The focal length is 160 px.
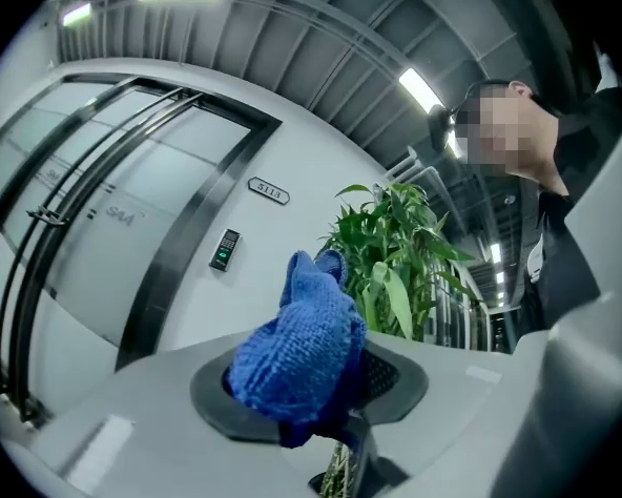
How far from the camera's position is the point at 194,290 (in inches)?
21.66

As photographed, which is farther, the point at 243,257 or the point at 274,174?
the point at 274,174

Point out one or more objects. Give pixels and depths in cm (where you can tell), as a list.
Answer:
- plant (391,263): 41.1 cm
- cloth (302,347)

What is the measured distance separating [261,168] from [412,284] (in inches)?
40.50

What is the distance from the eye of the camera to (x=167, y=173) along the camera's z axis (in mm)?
665

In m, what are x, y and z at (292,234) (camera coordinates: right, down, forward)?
(-0.104, -0.081, 0.889)

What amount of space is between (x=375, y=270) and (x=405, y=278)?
3.50 inches

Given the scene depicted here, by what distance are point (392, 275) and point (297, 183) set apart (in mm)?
922

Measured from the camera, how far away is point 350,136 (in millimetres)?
1876

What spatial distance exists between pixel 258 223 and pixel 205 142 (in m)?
0.764

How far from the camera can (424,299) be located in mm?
435

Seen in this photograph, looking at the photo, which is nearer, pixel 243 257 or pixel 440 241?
pixel 440 241

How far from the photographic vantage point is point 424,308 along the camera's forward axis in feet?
1.402

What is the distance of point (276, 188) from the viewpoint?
3.092ft

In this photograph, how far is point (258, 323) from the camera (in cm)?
63.8

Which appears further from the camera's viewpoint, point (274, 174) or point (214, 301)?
point (274, 174)

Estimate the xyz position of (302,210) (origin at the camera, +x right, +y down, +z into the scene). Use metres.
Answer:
(-0.056, -0.244, 0.987)

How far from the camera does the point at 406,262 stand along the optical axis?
0.398 m
